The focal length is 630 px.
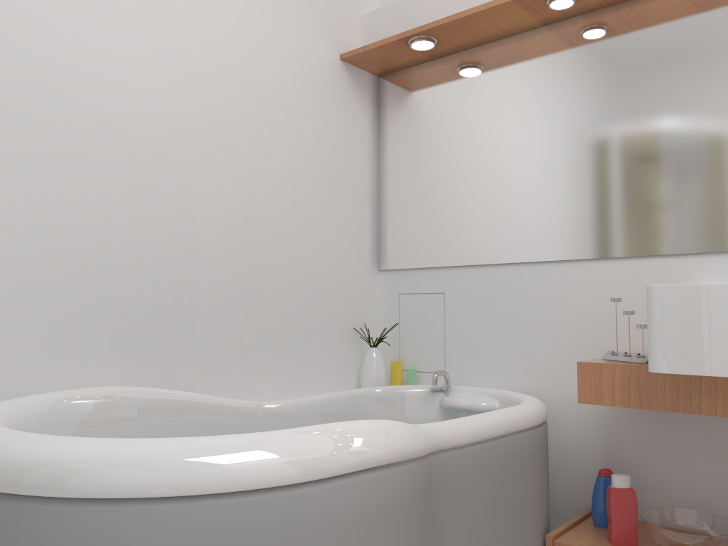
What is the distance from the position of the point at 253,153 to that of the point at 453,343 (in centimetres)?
109

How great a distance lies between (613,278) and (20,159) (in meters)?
1.86

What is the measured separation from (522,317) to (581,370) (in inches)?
20.9

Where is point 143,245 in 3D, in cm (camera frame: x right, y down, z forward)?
(-68, -8, 194)

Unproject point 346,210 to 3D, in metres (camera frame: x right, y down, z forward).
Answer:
(-0.07, -0.26, 2.67)

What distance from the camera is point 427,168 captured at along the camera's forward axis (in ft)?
8.79

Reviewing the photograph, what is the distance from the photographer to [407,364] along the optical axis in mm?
2713

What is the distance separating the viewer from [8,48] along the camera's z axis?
5.46 ft

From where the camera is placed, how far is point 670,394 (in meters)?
1.70

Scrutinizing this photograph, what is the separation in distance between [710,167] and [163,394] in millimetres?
1807

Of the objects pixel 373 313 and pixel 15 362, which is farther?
pixel 373 313

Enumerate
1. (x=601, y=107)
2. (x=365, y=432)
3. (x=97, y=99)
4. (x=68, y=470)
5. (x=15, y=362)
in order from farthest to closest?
(x=601, y=107) → (x=97, y=99) → (x=15, y=362) → (x=365, y=432) → (x=68, y=470)

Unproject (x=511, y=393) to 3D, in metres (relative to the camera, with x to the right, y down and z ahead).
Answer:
(0.52, 0.43, 2.24)

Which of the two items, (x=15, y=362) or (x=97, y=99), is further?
(x=97, y=99)

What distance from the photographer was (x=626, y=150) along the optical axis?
7.06ft

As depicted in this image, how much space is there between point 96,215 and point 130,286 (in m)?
0.23

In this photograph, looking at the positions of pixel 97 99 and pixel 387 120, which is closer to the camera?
pixel 97 99

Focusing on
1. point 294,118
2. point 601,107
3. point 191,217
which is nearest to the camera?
point 191,217

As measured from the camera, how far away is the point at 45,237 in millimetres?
1717

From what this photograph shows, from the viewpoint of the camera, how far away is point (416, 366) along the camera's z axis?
106 inches

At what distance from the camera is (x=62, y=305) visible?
1.75 metres

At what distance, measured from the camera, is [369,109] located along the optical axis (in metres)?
2.82

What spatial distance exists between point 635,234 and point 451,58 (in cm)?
107
